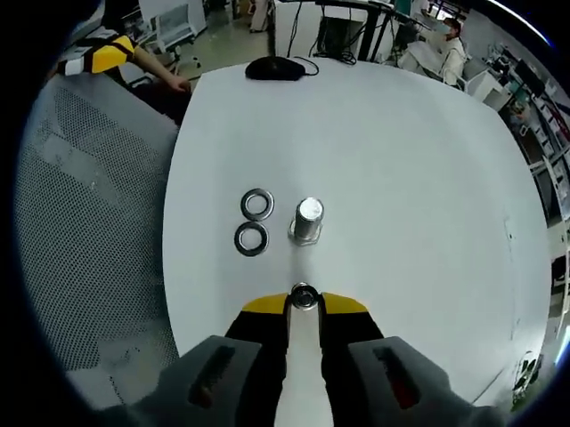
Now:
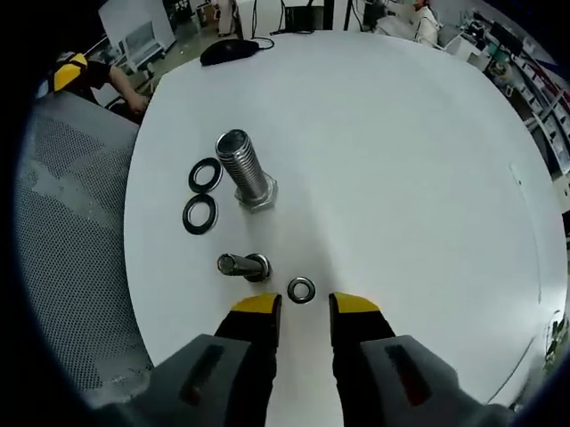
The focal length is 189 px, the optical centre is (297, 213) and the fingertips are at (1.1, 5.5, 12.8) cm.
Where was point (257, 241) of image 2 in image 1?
[300, 269]
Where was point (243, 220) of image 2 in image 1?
[290, 250]
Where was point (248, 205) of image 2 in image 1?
[295, 240]
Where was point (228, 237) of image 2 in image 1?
[275, 263]
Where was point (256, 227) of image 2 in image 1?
[300, 257]
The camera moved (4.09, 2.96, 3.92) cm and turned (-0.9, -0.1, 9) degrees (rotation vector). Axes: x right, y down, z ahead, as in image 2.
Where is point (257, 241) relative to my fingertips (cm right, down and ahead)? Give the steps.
In image 1: (300, 269)
Lens distortion: small
Without the rotation = (300, 269) rotated by (0.9, 0.1, -9) degrees = (309, 265)
Disparity in x = 309 - 257 = 52 px
Pixels from centre = 309 - 297 = 12 px
Depth = (focal length * move right - pixels from centre * move ahead) / disparity = (189 * 4.09 - 12 * 3.92) / 52 = (773.01 - 47.04) / 52 = 725.97 / 52 = 14.0 cm
Right of the camera = (x - centre x) * depth / focal length = (257 - 297) * 14.0 / 189 = -3.0 cm
Down from the camera = (y - centre y) * depth / focal length = (241 - 213) * 14.0 / 189 = 2.1 cm
Offset = (right, down, depth) - fingertips = (-3.0, 2.1, 14.0) - (1.1, 5.5, 12.8) = (-4.1, -3.4, 1.2) cm
Between the fingers? no
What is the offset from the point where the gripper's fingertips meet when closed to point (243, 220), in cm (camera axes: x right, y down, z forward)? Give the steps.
In image 1: (290, 250)
Lens distortion: small
Without the rotation = (290, 250) rotated by (0.9, 0.1, -9) degrees = (296, 248)
Disparity in x = 296 - 243 = 53 px
Pixels from centre = 296 - 297 = -1 px
Depth = (focal length * move right - pixels from centre * move ahead) / disparity = (189 * 4.09 - (-1) * 3.92) / 53 = (773.01 - (-3.92)) / 53 = 776.93 / 53 = 14.7 cm
Right of the camera ~ -4.4 cm
Down from the camera ~ 0.5 cm
Offset = (right, down, depth) - fingertips = (-4.4, 0.5, 14.7) - (1.1, 5.5, 12.8) = (-5.5, -5.0, 1.9) cm
Between the fingers? no
